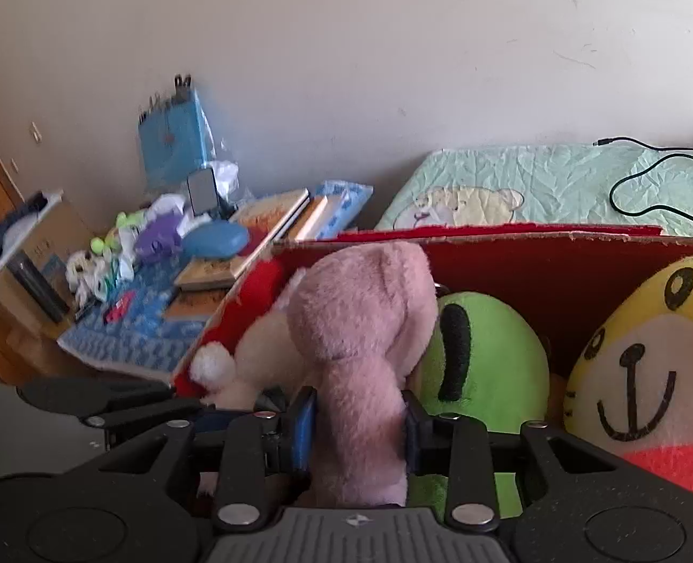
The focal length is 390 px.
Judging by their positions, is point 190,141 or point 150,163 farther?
point 150,163

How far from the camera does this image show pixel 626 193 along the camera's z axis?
14.82 inches

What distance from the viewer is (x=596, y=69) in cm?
41.1

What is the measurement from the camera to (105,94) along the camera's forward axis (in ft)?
2.847

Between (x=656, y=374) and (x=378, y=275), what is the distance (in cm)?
11.0

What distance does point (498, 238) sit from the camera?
0.639 feet

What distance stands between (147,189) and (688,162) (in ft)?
3.480

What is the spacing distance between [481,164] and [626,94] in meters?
0.248

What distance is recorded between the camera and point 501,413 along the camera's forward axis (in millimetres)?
139

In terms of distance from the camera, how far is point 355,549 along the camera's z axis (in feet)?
0.157

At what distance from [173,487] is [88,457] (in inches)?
2.55

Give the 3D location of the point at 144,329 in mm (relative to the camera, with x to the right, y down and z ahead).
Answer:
(-300, 67, 539)

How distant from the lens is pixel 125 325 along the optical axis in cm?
59.0

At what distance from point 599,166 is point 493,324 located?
417 mm

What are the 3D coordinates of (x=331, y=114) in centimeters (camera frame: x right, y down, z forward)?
(-2.7, -29.3, 66.4)

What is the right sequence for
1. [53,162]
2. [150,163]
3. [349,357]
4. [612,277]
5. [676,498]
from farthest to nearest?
1. [53,162]
2. [150,163]
3. [612,277]
4. [349,357]
5. [676,498]

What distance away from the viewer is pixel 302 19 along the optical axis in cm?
55.2

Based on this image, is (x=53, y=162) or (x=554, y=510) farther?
(x=53, y=162)

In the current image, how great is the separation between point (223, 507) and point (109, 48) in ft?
3.585

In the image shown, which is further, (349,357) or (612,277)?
(612,277)

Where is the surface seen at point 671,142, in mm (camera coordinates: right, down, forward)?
(460, -208, 407)

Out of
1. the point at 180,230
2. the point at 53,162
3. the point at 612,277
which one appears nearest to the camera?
the point at 612,277

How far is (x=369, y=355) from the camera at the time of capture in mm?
132
